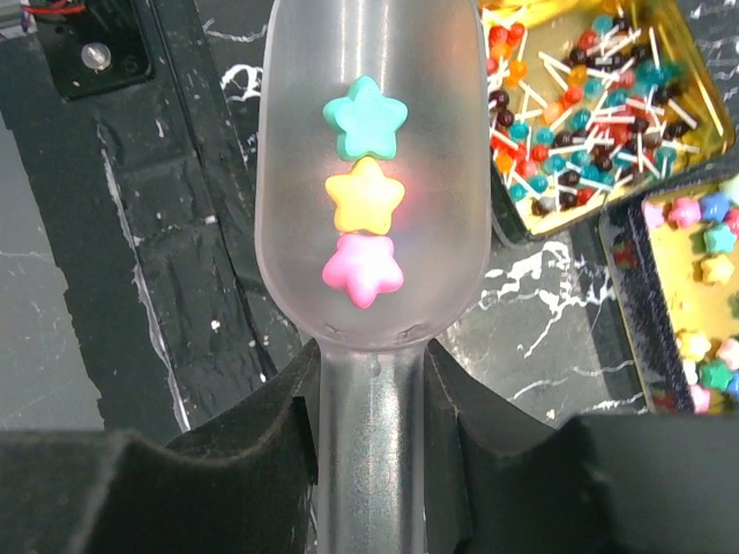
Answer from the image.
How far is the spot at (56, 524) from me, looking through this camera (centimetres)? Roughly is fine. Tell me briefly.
From the viewpoint of this photo, the spot at (56, 524) is 3 cm away.
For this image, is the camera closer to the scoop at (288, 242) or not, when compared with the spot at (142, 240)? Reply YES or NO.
YES
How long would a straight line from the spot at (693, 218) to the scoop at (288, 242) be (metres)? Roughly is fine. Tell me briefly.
A string stretched from the spot at (693, 218) to the scoop at (288, 242) would measure 0.37 m.
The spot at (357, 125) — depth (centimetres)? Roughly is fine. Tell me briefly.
From the viewpoint of this photo, the spot at (357, 125) is 11 cm away.
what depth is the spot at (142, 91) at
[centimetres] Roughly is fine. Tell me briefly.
The spot at (142, 91) is at a depth of 38 cm.
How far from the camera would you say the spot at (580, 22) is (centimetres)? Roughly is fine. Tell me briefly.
From the viewpoint of this photo, the spot at (580, 22) is 39 cm away.
